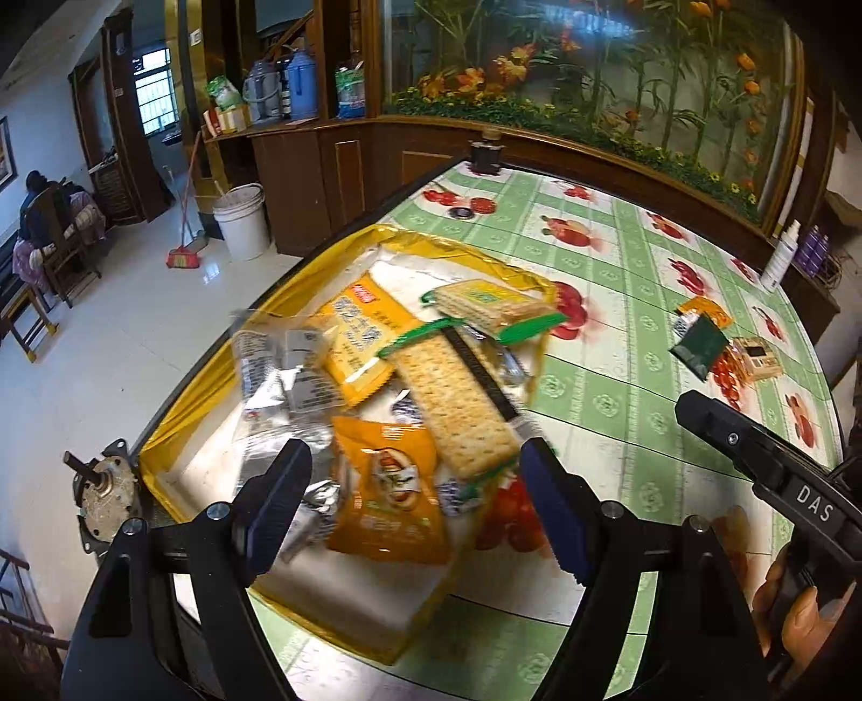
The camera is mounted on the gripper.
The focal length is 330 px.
Teleop here, how wide is the long cracker pack @ (453, 405) so I can set the jaws (cm)? Digits only.
4.4
Please report the distance between the lens and the dark jar. In cm, please. Digits only.
53.1
Depth estimate for the orange chip bag, please. In cm, please. Digits only.
16.1
Given the orange-yellow pack @ (359, 329) and the long cracker pack @ (453, 405), return the one closer to the camera.
long cracker pack
what is distance of the yellow tray to the camera
In cm, please. Digits only.
18.5
